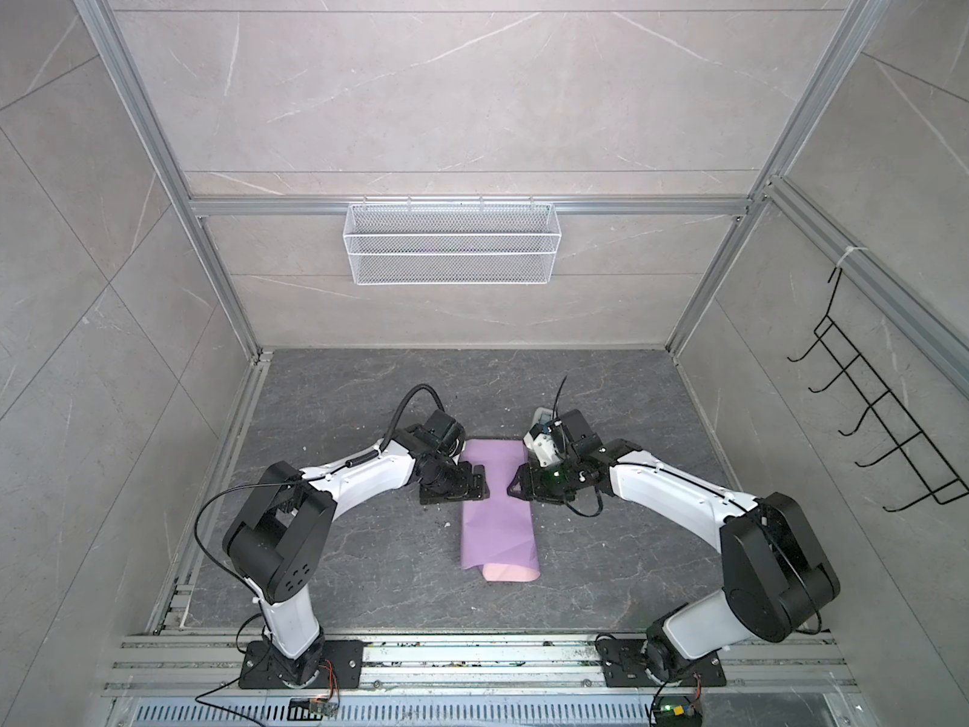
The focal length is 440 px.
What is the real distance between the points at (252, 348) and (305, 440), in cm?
36.8
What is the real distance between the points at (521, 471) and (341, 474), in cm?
38.7
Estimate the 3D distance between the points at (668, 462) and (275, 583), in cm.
87.5
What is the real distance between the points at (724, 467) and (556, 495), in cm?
53.7
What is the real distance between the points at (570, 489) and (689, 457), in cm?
43.8
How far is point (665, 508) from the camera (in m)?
0.56
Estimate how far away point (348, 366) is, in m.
1.20
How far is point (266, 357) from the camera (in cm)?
124.0
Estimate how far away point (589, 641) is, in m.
0.78
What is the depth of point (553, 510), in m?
0.93
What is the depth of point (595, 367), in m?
1.19
